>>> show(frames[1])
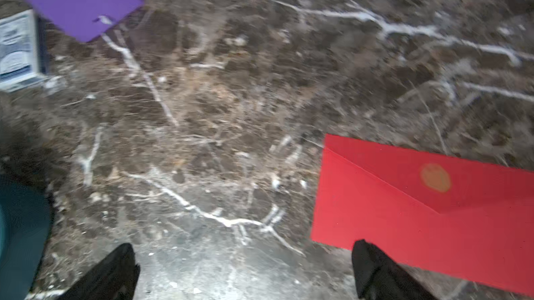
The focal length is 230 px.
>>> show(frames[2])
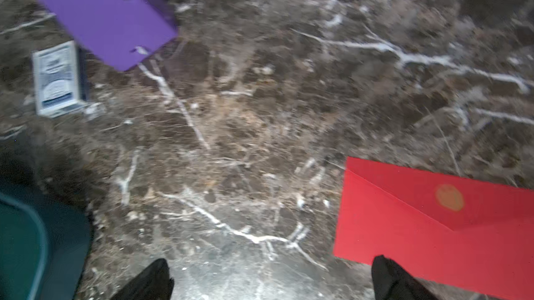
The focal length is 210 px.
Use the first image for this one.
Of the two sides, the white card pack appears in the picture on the left.
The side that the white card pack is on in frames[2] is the left.
